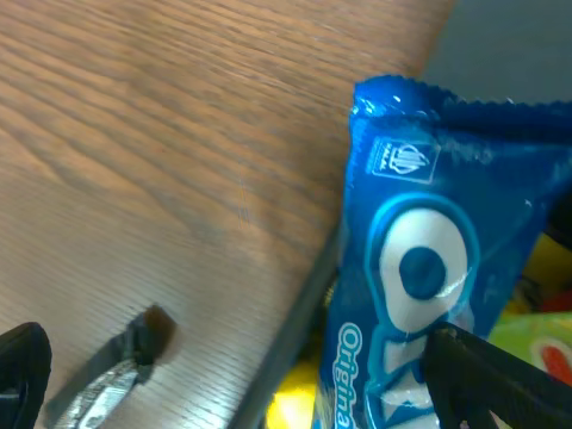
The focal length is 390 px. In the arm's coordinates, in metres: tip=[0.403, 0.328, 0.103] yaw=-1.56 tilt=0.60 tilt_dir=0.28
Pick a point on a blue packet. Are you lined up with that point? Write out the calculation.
Blue packet: at (461, 167)
Where the gripper would land if it went straight down: (273, 310)
Gap right in the image: about 0.056 m
Gap up in the image: about 0.045 m
Image right, in the arm's axes = (cos(yaw), sin(yaw)) = (cos(-1.56), sin(-1.56)) = (0.011, -1.000)
Image up, in the arm's axes = (-sin(yaw), cos(yaw)) = (1.000, 0.011)
Move = gap right * image right + gap up * image up = 0.056 * (0.011, -1.000) + 0.045 * (1.000, 0.011) = (0.046, -0.056) m
Goal = tip + move = (0.403, 0.328) + (0.046, -0.056) = (0.449, 0.272) m
Distance to move = sqrt(0.046^2 + (-0.056)^2) = 0.072 m
Lined up (within 0.02 m)? 0.072 >= 0.02, so no
